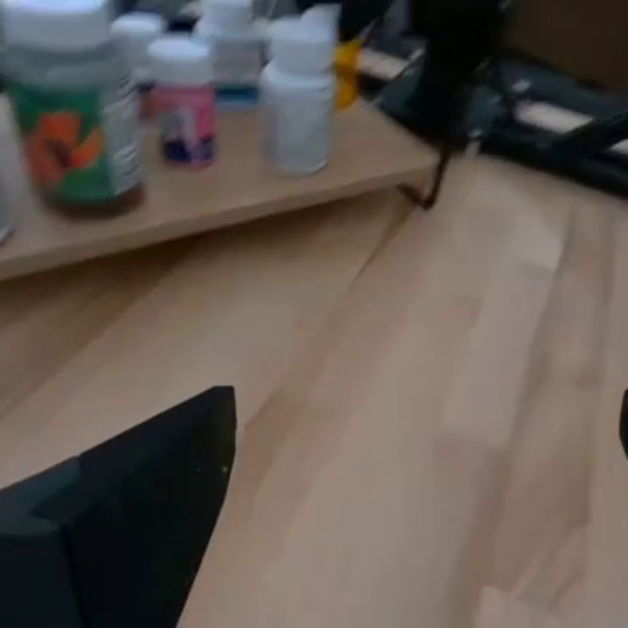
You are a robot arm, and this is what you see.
- In a pixel editor, which arrow, right or left, would you hold to drag a marker placed on the white bottle at (297, 79) over to the cap at (180, 61)?
= left
- To tow the cap at (180, 61) farther from the white bottle at (297, 79), which way should the robot drag it, right or left?
= left
